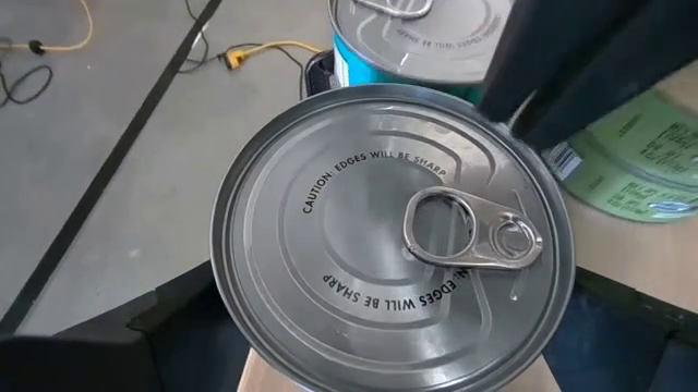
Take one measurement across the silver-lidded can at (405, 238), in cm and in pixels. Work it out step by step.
True size: about 8.3 cm
Edge pixels: (211, 238), (570, 238)
Apparent size = 570 - 211 = 359 px
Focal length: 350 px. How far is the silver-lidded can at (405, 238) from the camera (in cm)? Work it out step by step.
Distance from the camera = focal length * true size / apparent size = 350 * 8.3 / 359 = 8.1 cm
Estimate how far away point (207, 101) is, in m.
1.53
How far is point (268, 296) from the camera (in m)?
0.07
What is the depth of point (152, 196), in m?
1.34
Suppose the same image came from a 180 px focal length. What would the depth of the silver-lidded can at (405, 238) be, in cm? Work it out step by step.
Distance from the camera = focal length * true size / apparent size = 180 * 8.3 / 359 = 4.2 cm
